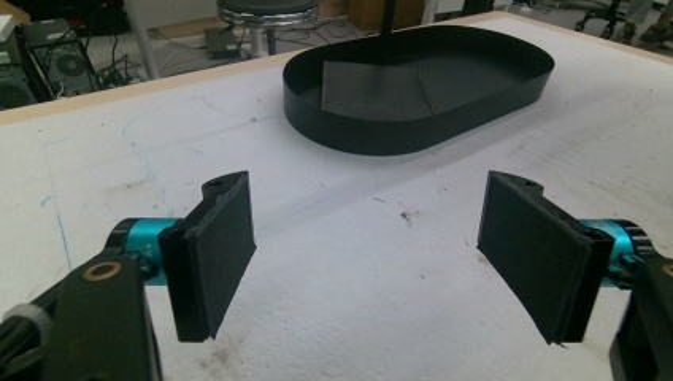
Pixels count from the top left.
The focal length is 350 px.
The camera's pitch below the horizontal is 41°.
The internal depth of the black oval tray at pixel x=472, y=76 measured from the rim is 2.9 cm.
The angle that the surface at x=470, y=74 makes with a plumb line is 90°.
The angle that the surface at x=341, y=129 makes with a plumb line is 2°.
